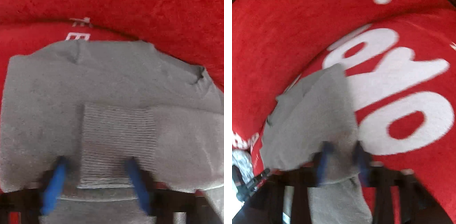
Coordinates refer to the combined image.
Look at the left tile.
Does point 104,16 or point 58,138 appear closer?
point 58,138

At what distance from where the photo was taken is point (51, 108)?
5.02 inches

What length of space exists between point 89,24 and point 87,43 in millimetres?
57

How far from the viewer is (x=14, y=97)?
11.9 centimetres

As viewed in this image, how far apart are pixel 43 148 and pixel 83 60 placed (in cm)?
10.6

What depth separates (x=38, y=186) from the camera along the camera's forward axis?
0.068 meters

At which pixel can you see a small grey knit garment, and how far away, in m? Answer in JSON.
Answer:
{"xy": [109, 88], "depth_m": 0.153}

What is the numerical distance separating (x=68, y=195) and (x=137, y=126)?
97 millimetres

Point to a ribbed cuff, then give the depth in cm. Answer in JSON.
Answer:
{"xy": [115, 141], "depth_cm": 13.0}

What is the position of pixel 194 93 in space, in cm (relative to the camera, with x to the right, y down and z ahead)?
(14.2, -3.3, 20.3)

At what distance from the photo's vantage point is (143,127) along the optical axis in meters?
0.143

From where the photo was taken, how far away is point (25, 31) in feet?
0.510

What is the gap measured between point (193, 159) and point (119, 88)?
0.130 m

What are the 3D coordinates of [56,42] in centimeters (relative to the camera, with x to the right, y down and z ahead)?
(-6.9, -9.2, 15.2)

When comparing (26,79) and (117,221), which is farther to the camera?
(26,79)

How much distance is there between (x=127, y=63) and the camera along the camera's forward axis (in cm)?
17.1

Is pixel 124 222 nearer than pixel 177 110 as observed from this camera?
Yes

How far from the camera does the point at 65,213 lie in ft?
0.319

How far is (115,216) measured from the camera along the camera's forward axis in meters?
0.109
